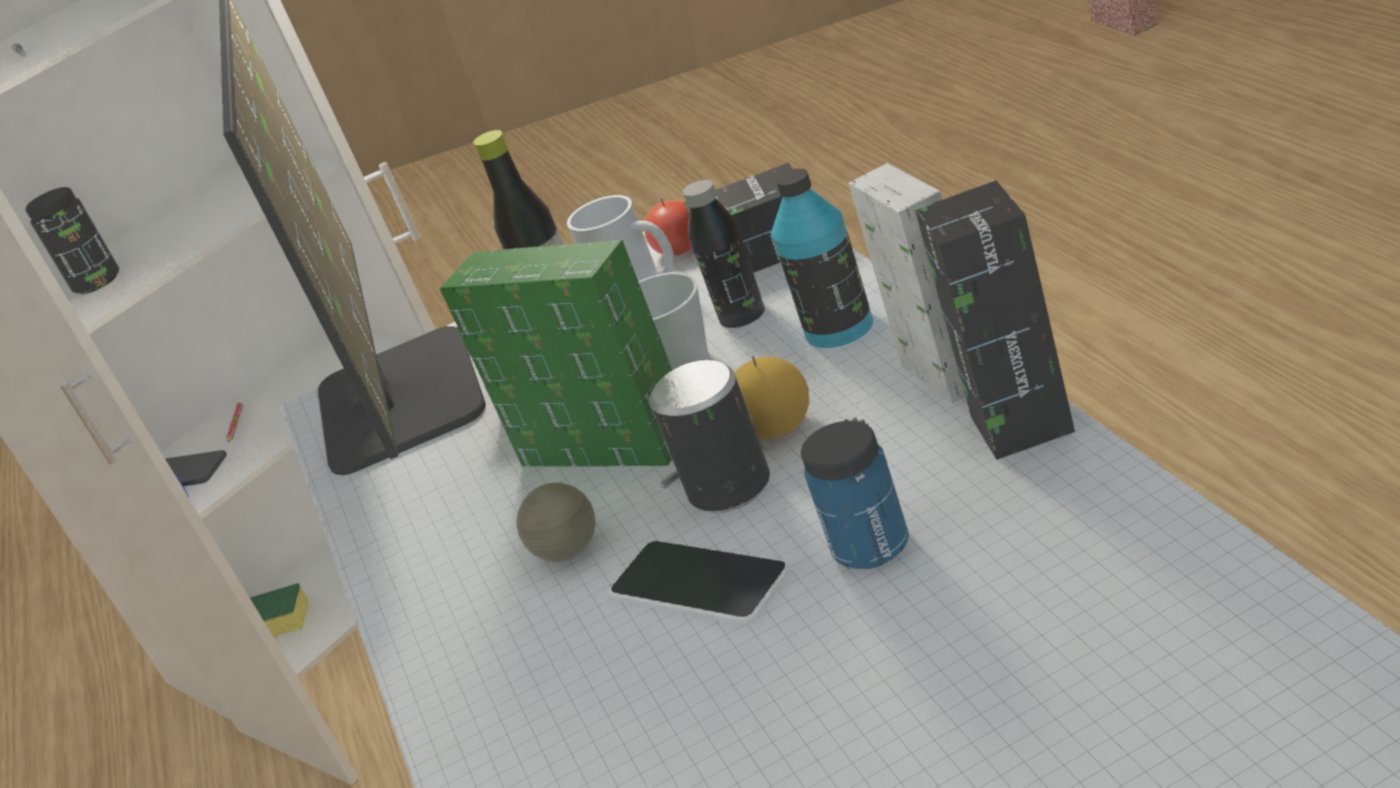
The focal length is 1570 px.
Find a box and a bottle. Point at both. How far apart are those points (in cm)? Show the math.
Box: pixel (564, 352), depth ≈ 136.5 cm
Bottle: pixel (819, 265), depth ≈ 143.4 cm
Difference in the image plane ≈ 24.1 cm
Depth difference = 143.4 − 136.5 = 6.9 cm
Straight-line distance = √(difference in the image plane² + depth difference²) = √(24.1² + 6.9²) = 25.1 cm
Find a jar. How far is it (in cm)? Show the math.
Pixel: (854, 495)
Edge pixels: (831, 424), (878, 566)
Size in pixels = √((878 − 831)² + (566 − 424)²) = 150 px
Physical size ≈ 11.3 cm
Depth = focal length × physical size / size in pixels = 1570 × 11.3 / 150 = 118.3 cm
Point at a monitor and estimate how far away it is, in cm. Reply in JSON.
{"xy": [329, 279], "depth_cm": 145.2}
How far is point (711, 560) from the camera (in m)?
1.256
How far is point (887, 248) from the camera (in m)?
1.309
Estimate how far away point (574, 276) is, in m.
1.312
